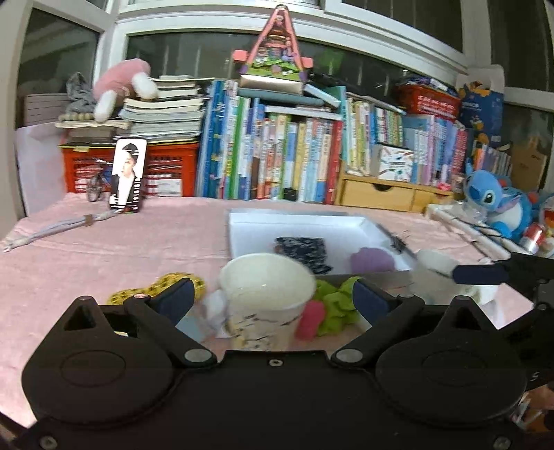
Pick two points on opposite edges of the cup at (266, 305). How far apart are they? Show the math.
Real size ~ 7.1 cm
Edge pixels: (217, 283), (300, 320)
Size in pixels = sqrt((300 - 217)**2 + (320 - 283)**2) = 91 px
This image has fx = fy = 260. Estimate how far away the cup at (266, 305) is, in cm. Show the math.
Distance = focal length * real size / size in pixels = 260 * 7.1 / 91 = 20.3 cm
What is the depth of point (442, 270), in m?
0.272
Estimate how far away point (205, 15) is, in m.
0.617
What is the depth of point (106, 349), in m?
0.053
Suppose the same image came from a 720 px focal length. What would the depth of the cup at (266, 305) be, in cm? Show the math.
Distance = focal length * real size / size in pixels = 720 * 7.1 / 91 = 56.2 cm
